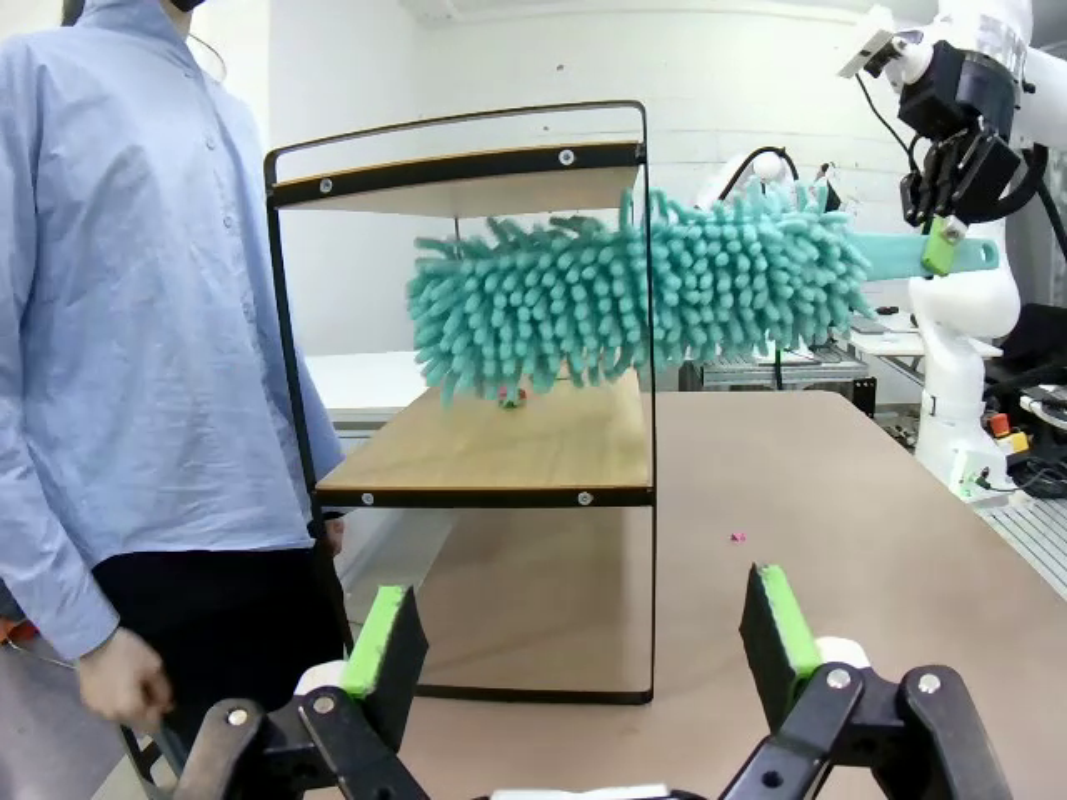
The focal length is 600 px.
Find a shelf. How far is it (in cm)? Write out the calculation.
Pixel: (551, 455)
Edge pixels: (352, 453), (650, 437)
Size in the image = sqrt((650 - 352)^2 + (453 - 437)^2) = 298 px
Actual size ≈ 20.0 cm
Distance = focal length * actual size / size in the image = 600 * 20.0 / 298 = 40.3 cm
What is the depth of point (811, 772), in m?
0.071
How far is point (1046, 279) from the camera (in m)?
2.701
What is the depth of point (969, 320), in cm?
76.8
